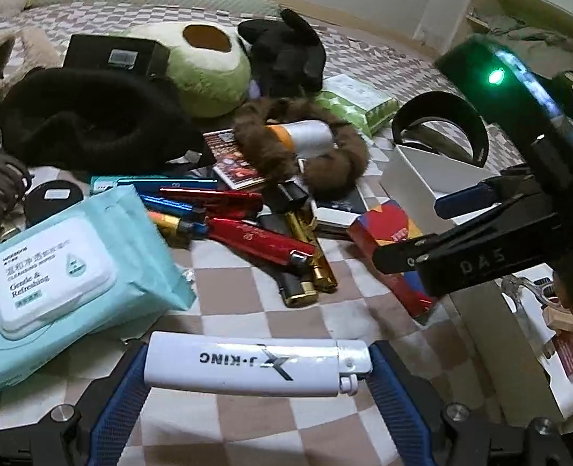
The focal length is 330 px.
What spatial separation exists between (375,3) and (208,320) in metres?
1.484

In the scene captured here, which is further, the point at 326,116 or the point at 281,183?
the point at 326,116

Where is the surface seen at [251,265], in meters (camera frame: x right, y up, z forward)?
(-0.025, -0.023, 0.228)

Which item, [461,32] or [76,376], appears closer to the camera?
[76,376]

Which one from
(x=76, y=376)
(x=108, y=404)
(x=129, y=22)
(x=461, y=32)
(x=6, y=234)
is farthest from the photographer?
(x=461, y=32)

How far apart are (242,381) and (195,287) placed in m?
0.111

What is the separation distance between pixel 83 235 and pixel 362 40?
1263 mm

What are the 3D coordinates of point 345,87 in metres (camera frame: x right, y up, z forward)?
(0.090, 0.216, 0.452)

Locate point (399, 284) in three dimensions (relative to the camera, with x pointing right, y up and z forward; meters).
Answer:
(0.086, -0.037, 0.239)

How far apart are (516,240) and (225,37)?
365 millimetres

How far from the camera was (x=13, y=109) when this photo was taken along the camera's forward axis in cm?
22.3

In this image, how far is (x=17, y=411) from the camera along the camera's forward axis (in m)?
0.103

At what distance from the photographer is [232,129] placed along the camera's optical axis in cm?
32.4

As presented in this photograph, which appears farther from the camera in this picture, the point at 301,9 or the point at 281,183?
the point at 301,9

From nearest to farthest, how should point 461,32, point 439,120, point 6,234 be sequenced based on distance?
1. point 6,234
2. point 439,120
3. point 461,32

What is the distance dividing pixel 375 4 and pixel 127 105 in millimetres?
1367

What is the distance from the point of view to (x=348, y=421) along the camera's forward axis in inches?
6.29

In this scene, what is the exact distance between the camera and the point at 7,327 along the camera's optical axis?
0.109 meters

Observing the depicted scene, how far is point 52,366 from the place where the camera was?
5.09 inches

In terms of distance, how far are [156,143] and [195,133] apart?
0.110 ft

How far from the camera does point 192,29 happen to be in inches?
12.73

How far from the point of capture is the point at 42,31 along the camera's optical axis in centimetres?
28.4

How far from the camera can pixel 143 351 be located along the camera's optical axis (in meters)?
0.097
